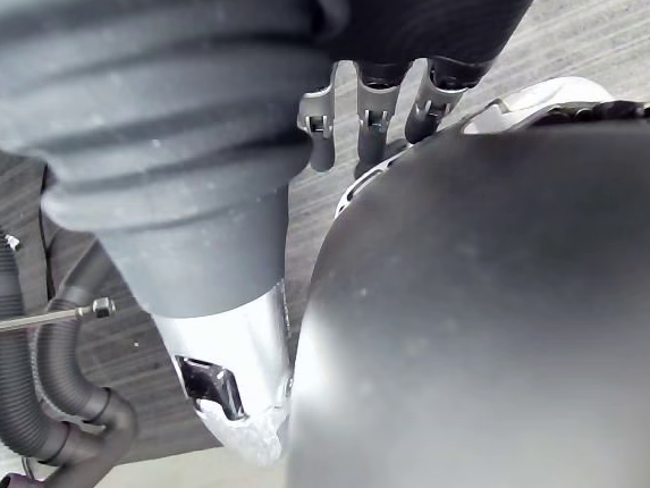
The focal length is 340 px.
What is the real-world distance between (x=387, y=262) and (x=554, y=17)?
0.687m

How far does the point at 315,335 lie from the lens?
74mm

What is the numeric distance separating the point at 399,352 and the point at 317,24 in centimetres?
5.2

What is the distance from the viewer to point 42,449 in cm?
56.6

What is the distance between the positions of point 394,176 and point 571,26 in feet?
2.170

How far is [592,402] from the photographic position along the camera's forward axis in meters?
0.043

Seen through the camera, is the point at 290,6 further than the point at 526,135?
No

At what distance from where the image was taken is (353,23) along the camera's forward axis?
0.058 m

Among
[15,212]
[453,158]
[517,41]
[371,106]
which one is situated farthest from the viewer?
[15,212]

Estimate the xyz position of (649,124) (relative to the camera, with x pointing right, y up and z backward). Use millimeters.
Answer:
(68, 25, -73)

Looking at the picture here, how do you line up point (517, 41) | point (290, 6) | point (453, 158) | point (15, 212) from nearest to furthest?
point (290, 6), point (453, 158), point (517, 41), point (15, 212)

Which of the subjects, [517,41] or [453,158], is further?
[517,41]

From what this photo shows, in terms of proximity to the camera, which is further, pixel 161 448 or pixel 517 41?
pixel 161 448

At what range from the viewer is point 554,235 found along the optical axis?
59mm

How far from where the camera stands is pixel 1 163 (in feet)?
2.664

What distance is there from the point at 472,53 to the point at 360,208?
0.138 ft

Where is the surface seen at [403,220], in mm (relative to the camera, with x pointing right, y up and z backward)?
(18, 5, -79)

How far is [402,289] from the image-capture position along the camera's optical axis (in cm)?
6.7

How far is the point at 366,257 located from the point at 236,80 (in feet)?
0.156

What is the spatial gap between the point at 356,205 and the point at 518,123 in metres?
0.051

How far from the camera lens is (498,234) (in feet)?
0.210

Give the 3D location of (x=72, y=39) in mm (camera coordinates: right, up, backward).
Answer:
(-24, 19, -33)

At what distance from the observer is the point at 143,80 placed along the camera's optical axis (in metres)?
0.036
